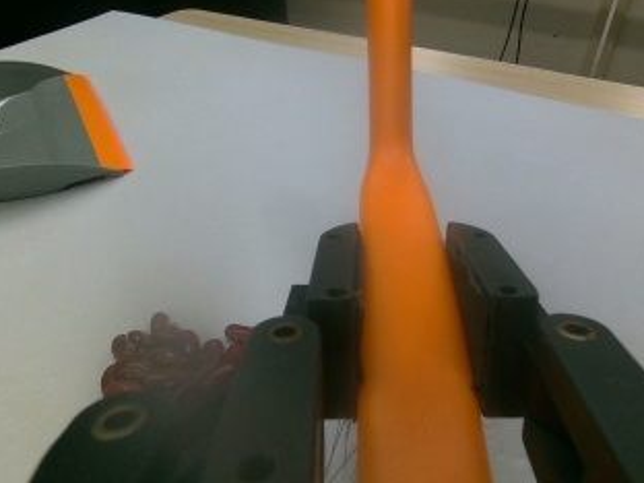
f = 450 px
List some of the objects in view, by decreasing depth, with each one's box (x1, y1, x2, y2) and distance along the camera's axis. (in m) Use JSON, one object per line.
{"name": "red bean", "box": [225, 324, 252, 345], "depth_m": 0.179}
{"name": "red bean", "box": [180, 330, 200, 355], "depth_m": 0.178}
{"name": "red bean", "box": [111, 334, 136, 359], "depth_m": 0.177}
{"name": "red bean", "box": [200, 339, 225, 369], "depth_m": 0.173}
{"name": "red bean", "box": [147, 349, 190, 367], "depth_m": 0.172}
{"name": "red bean", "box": [114, 357, 151, 382], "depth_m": 0.166}
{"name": "red bean", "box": [144, 372, 186, 390], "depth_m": 0.163}
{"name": "red bean", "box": [103, 382, 142, 396], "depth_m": 0.161}

